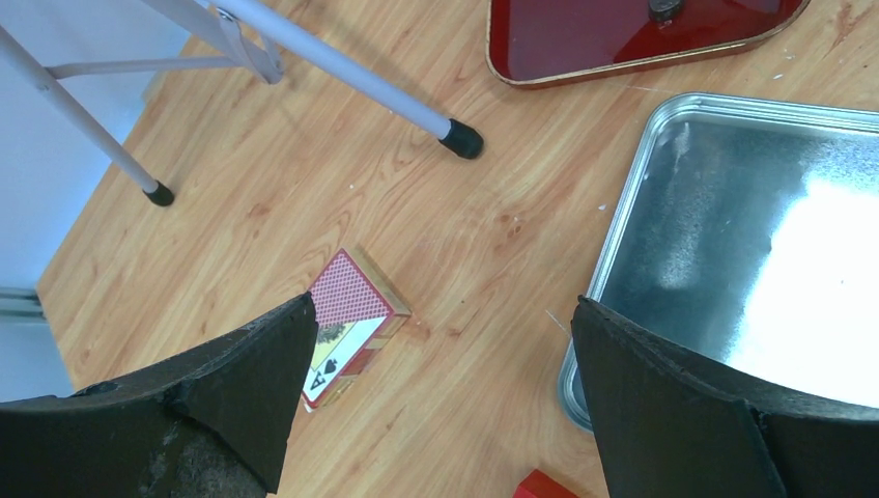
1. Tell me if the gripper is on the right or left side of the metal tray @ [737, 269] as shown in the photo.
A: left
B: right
A
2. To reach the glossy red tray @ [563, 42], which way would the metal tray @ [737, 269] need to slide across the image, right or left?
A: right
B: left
B
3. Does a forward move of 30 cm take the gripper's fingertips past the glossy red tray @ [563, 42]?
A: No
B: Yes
B
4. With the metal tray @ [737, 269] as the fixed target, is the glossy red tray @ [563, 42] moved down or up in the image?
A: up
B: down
B
